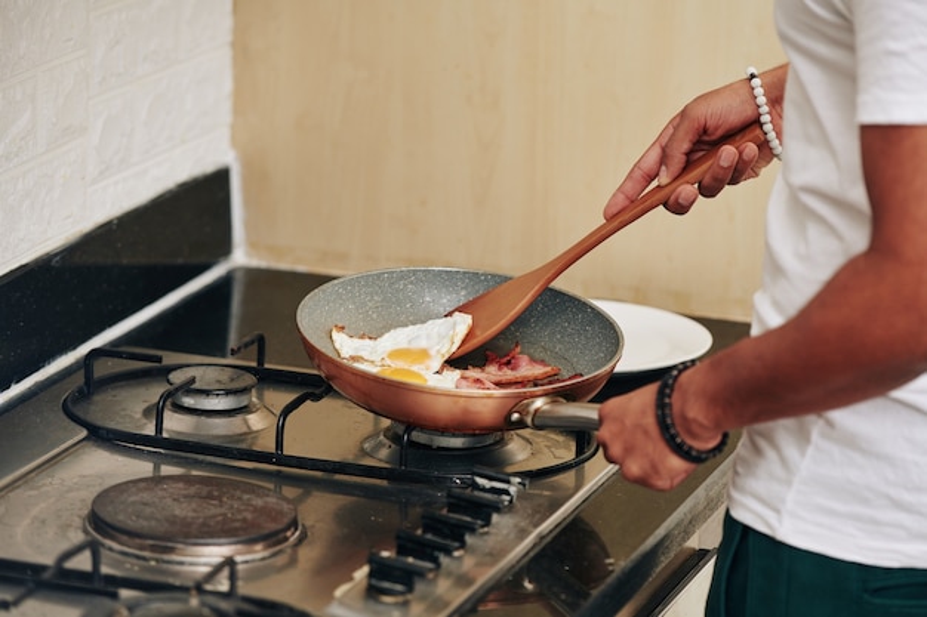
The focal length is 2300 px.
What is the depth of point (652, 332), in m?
2.116
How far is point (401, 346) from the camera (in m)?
1.888
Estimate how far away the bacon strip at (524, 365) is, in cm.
188.3
